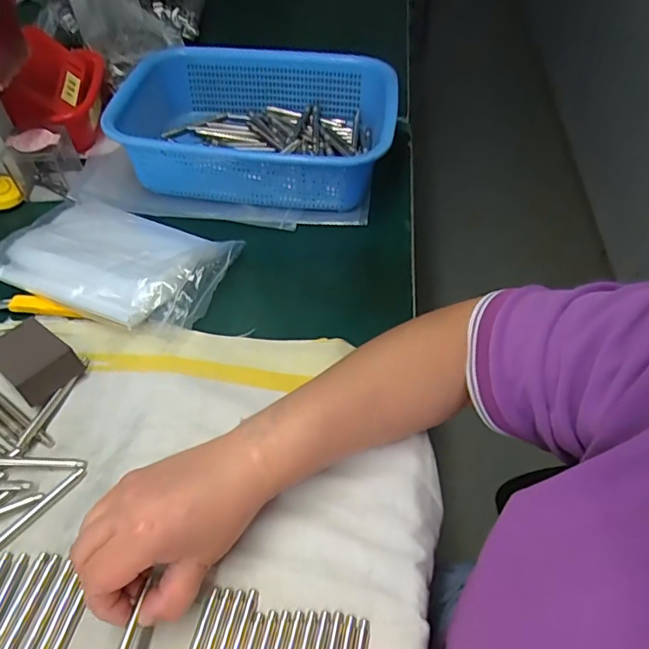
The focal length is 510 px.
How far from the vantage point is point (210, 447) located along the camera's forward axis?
31.8 cm

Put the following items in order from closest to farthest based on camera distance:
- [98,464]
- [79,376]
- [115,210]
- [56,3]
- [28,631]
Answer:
[28,631] → [98,464] → [79,376] → [115,210] → [56,3]

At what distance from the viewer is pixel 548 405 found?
30.5 cm

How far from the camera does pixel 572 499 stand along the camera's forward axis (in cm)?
25.4

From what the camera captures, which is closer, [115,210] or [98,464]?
[98,464]

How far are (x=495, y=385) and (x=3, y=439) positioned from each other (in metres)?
0.368

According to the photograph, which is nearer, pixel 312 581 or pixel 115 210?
pixel 312 581

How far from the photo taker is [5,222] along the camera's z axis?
22.32 inches

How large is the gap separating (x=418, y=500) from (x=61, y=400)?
29.4 cm

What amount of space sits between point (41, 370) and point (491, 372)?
1.097 feet

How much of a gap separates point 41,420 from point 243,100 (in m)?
0.460

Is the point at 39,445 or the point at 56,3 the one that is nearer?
the point at 39,445

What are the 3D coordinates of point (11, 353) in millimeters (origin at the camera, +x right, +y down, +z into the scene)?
(-252, 25, 406)

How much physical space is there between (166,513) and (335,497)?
126 mm

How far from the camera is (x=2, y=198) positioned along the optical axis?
22.62 inches

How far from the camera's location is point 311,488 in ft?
1.164

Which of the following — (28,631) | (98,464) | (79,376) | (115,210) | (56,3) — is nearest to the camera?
(28,631)

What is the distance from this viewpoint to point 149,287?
43.5 cm

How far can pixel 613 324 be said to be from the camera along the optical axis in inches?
10.60

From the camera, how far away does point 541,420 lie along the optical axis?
0.313 m

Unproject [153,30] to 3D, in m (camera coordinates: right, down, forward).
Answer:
(-0.243, -0.410, 0.767)

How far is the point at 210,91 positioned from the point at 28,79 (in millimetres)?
222

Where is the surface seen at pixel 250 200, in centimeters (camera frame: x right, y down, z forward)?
(-7.9, -12.8, 55.5)
